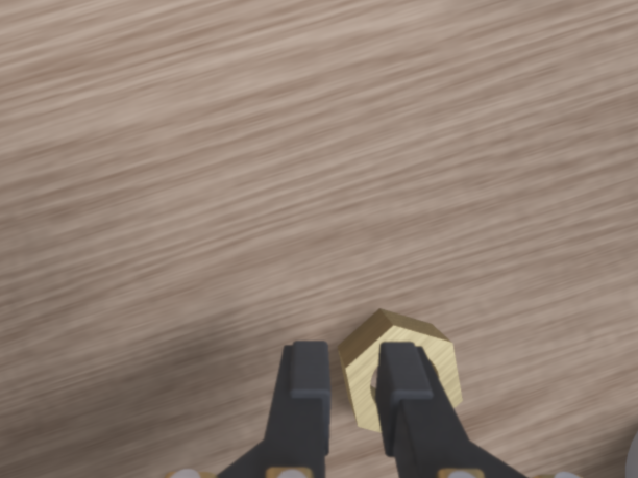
**How far into the scene is the point at (147,409), counting from the camera? Roughly is fine. Tell me briefly.**
17 cm or so.

**how far away is the nut @ (366,358) from the camera in this shot
Roughly is fine. Tell me briefly.**
15 cm or so.

**Estimate how far from the lens the point at (351,310) is. Roughly is fine. Tell me briefly.**
Looks like 17 cm.

**the depth at the point at (142,164)? Roughly is fine. Tell me briefly.**
About 15 cm.

**How much is the distance from the nut @ (366,358) to the point at (142,164)? Roughly is fine. Tell me briefly.**
About 10 cm apart.

